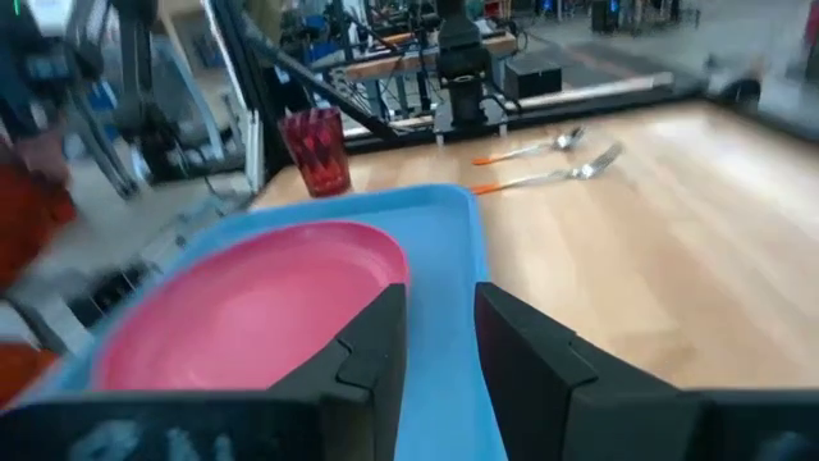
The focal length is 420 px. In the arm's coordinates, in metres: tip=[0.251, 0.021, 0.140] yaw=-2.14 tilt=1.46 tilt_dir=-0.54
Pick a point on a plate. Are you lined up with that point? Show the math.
Plate: at (248, 313)
Where the gripper would land if it went straight down: below the image
Gap right in the image ≈ -0.193 m
Gap up in the image ≈ 0.216 m
Image right, in the arm's axes = (cos(yaw), sin(yaw)) = (cos(-2.14), sin(-2.14)) = (-0.539, -0.842)
Image up, in the arm's axes = (-sin(yaw), cos(yaw)) = (0.842, -0.539)
Move = gap right × image right + gap up × image up = -0.193 × (-0.539, -0.842) + 0.216 × (0.842, -0.539) = (0.286, 0.046) m
Target = tip + move = (0.251, 0.021) + (0.286, 0.046) = (0.537, 0.067) m
Length of the move = √(0.286² + 0.046²) = 0.290 m
Lined up (within 0.02 m)? 0.290 ≥ 0.02, so no
